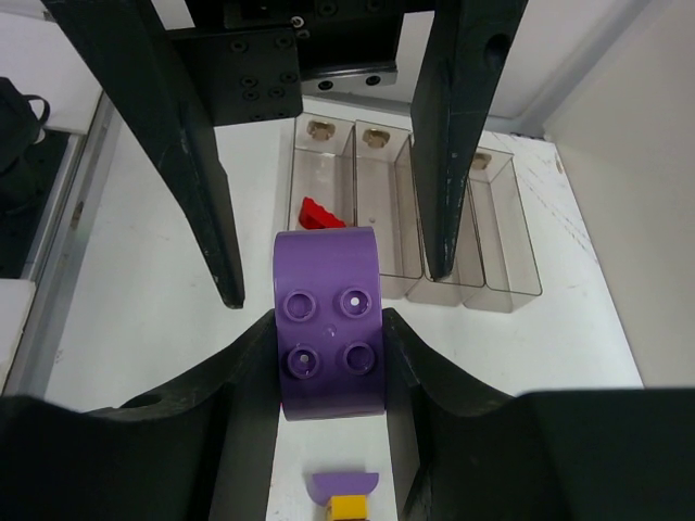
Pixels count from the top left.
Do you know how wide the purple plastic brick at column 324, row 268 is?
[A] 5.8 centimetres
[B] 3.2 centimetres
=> [B]
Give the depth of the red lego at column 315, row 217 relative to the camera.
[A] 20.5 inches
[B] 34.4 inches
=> [A]
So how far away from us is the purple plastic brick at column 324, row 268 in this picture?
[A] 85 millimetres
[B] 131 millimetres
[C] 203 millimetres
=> [B]
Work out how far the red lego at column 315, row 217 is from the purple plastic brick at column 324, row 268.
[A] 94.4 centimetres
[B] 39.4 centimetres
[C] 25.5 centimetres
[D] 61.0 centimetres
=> [B]
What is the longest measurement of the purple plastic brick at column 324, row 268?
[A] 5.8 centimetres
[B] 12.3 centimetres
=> [A]
